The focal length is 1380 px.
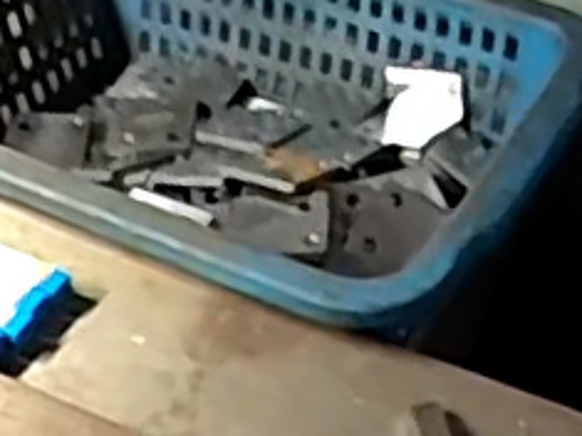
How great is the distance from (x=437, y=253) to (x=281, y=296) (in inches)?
2.64

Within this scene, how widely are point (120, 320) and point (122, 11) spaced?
0.32 metres

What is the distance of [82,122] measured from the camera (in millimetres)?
764

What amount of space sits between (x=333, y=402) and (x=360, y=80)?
28.9 cm

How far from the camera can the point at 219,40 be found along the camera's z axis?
82.0cm

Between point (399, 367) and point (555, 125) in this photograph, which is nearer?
point (399, 367)

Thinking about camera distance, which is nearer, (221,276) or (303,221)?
(221,276)

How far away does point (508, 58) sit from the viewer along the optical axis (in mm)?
720

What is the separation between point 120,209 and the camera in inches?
22.96

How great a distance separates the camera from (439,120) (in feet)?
2.57

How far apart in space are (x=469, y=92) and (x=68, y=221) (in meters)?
0.26

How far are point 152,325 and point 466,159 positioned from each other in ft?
0.83

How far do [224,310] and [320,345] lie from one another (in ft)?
0.15

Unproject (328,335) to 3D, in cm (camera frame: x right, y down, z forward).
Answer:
(1.5, 4.7, 55.6)

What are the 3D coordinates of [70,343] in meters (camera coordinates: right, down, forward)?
(-0.087, 0.050, 0.557)

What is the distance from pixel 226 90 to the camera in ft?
2.72

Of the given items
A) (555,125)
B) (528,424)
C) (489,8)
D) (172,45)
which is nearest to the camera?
(528,424)

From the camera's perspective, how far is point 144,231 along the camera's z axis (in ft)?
1.90

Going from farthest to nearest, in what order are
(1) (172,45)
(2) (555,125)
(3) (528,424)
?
(1) (172,45), (2) (555,125), (3) (528,424)

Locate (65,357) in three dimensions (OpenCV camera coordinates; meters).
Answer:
(-0.089, 0.055, 0.553)

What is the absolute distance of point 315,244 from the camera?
62.7 cm

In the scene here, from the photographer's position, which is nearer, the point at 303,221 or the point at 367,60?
the point at 303,221

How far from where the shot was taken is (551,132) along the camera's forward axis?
2.066ft
